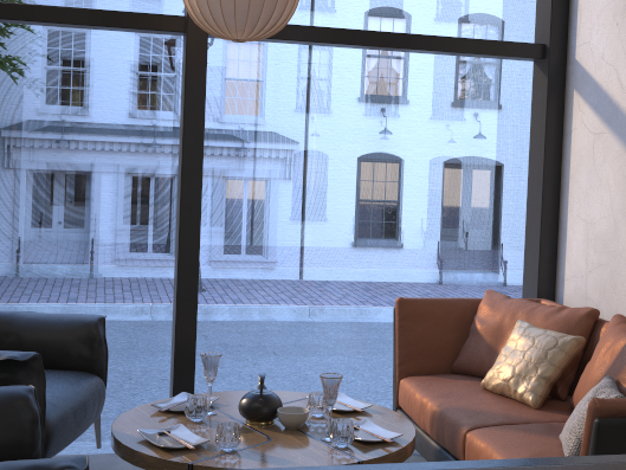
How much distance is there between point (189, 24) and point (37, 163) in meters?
0.97

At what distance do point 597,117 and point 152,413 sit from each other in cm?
247

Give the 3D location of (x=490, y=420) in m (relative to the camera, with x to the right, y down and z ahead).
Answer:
(0.71, 0.74, 4.17)

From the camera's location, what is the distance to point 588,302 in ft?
16.3

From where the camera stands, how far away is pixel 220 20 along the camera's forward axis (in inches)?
154

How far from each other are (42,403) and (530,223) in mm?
2670

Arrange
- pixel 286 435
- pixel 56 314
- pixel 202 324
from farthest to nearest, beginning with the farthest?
pixel 202 324, pixel 56 314, pixel 286 435

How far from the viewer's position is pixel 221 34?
3992mm

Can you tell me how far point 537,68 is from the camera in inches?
211

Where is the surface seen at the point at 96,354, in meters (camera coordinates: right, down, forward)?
(-0.94, 0.52, 4.70)

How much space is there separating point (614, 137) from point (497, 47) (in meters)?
0.84

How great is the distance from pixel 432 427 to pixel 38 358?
5.33ft

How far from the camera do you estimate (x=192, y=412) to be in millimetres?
3893

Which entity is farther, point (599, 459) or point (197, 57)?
point (197, 57)

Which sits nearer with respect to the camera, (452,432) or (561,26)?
(452,432)

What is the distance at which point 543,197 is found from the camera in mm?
5293

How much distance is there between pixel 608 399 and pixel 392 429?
3.38ft

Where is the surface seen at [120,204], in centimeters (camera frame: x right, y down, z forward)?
(-91, -15, 509)

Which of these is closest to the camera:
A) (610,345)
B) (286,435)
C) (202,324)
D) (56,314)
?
(286,435)

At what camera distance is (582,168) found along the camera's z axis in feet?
16.6

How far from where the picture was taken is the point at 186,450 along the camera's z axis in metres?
3.55

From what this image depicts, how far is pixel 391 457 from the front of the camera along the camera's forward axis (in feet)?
11.7

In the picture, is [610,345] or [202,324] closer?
[610,345]
